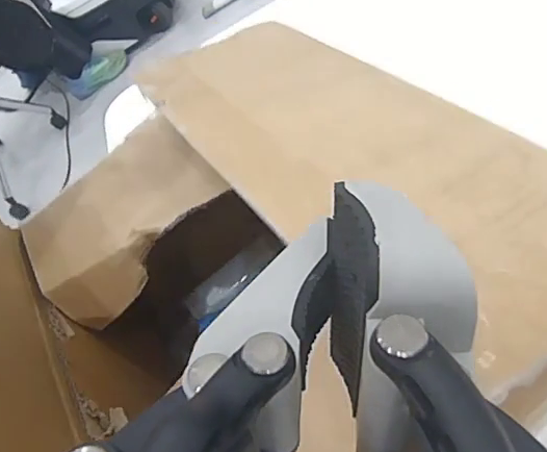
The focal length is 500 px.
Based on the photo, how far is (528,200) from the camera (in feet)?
0.61

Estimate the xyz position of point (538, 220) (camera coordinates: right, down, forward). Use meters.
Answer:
(0.099, -0.001, 0.178)

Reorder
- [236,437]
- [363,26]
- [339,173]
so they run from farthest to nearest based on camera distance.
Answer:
[363,26] > [339,173] > [236,437]

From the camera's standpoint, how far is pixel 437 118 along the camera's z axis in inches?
9.32

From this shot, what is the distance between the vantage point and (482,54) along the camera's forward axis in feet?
1.59

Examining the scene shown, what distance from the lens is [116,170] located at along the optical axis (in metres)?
0.34

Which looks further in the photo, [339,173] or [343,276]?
[339,173]

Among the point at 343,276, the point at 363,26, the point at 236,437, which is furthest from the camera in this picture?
the point at 363,26

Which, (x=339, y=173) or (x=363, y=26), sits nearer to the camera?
(x=339, y=173)

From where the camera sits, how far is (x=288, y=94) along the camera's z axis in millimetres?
290

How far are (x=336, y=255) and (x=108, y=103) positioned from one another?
2117mm

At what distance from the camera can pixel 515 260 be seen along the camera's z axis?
0.17m

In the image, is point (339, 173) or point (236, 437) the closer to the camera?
point (236, 437)

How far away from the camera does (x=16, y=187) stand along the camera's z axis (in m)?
1.97

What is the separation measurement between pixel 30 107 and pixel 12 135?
0.455ft

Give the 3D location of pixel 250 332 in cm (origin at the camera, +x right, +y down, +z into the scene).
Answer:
(-0.5, 2.0, 9.4)

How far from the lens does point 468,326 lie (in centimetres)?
9.4

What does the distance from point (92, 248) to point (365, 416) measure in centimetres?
25.1

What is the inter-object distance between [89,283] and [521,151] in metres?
0.24

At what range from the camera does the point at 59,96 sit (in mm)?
2252

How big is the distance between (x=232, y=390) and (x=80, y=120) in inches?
85.41

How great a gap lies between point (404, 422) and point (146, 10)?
229.3cm

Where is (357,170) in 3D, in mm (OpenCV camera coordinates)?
(36, -25, 227)
